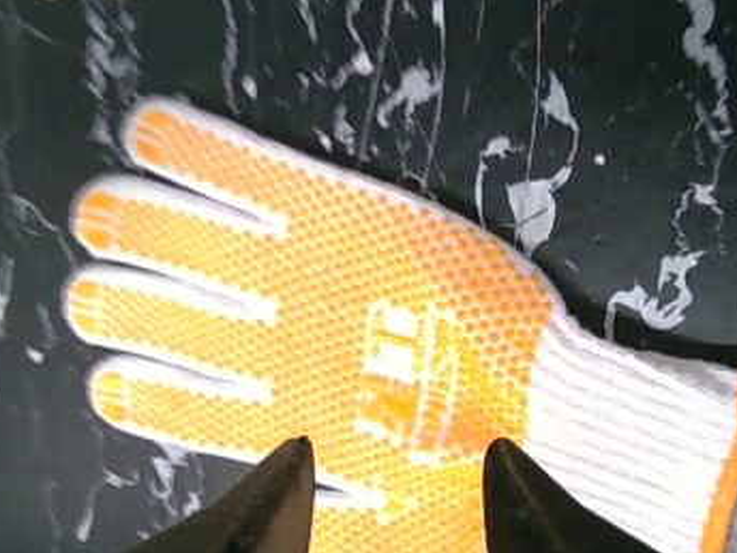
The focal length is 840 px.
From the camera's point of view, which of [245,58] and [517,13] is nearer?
[517,13]

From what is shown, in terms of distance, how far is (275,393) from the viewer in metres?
0.280

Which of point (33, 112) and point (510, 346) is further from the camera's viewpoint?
point (33, 112)

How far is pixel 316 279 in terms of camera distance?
10.41 inches

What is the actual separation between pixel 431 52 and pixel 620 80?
0.175 ft

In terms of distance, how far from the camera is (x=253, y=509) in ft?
0.341

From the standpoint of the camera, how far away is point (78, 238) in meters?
0.314

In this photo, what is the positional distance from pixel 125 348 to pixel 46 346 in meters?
0.047

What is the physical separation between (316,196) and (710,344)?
0.397ft

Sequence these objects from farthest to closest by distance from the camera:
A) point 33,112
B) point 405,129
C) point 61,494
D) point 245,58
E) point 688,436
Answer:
point 61,494 > point 33,112 > point 245,58 > point 405,129 > point 688,436

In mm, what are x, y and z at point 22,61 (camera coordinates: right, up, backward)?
(-122, 76, -311)

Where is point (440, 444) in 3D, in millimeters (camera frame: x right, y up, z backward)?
(22, -51, -252)

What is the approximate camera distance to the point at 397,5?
0.795ft

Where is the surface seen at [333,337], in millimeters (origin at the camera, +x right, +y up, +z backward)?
(-11, -20, -265)

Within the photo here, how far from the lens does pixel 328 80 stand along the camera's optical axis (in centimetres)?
25.6

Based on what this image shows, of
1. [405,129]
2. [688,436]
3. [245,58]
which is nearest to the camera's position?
[688,436]

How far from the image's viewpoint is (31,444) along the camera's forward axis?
0.349m

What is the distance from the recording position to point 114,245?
297 mm

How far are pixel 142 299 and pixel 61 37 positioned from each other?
93 mm

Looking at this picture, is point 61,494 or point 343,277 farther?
point 61,494

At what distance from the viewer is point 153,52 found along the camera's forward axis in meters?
0.284

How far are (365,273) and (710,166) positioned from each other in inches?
4.00
